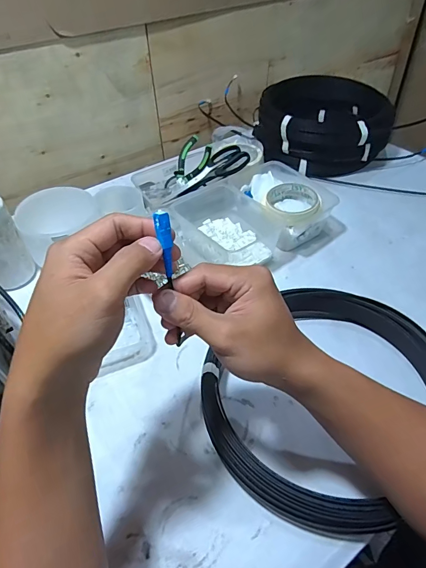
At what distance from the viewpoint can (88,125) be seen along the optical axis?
32.97 inches

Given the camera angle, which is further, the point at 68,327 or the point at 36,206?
the point at 36,206

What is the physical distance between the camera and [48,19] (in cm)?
67.4

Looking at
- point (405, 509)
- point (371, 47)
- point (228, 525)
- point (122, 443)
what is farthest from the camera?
point (371, 47)

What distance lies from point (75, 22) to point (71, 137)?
22.2cm

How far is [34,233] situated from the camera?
1.865ft

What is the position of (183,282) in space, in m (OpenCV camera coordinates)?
(-0.022, -0.001, 0.283)

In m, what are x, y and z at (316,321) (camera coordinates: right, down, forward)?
(0.148, 0.054, 0.529)

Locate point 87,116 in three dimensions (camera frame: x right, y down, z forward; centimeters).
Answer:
(-28.0, -37.3, 82.4)

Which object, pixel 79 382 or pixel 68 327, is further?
pixel 79 382

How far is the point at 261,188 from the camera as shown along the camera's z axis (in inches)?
26.33

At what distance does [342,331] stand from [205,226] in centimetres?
29.7

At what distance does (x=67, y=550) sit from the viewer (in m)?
0.240

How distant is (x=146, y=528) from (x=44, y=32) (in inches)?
31.98

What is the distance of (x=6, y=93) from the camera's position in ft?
2.345

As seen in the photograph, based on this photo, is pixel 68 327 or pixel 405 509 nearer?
pixel 68 327

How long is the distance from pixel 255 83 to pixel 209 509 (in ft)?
3.371

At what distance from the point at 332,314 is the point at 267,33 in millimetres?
823

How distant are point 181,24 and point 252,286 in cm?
84.6

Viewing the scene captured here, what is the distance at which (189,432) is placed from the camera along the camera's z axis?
0.426 m

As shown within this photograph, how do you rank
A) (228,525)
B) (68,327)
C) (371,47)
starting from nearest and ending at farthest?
(68,327) → (228,525) → (371,47)

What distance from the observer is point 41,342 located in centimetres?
21.8

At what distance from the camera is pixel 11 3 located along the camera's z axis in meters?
0.632
